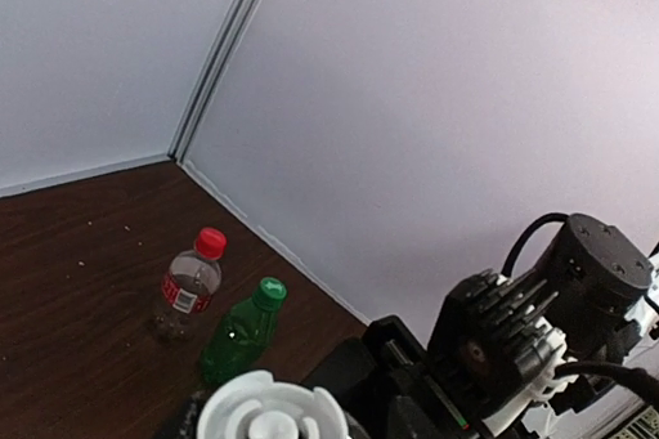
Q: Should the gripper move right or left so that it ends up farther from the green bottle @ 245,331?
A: right
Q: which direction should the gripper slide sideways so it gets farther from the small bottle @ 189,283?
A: right
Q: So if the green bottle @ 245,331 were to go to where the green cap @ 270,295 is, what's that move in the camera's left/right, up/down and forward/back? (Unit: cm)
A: right by 2.8, up by 4.4, back by 1.8
